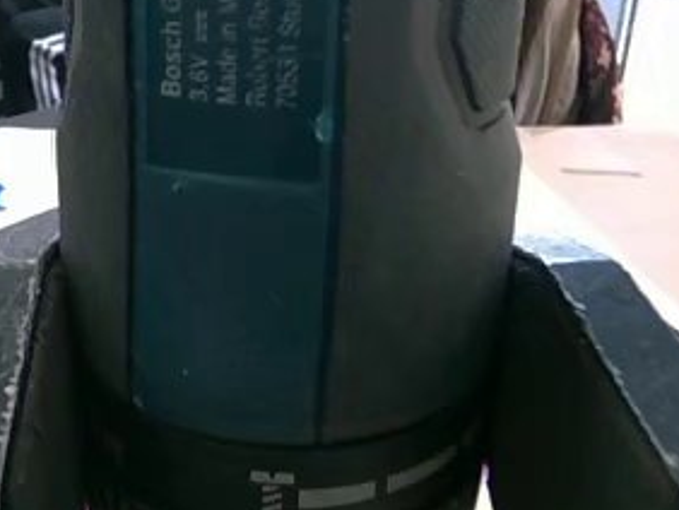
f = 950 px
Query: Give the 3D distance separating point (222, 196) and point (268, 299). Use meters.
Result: 0.008
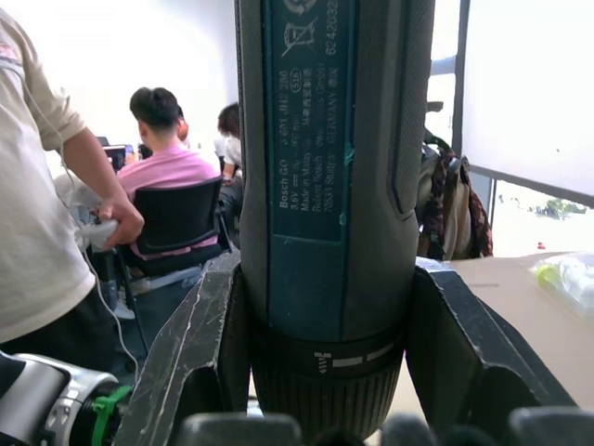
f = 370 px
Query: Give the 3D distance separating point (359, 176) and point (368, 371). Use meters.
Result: 0.042
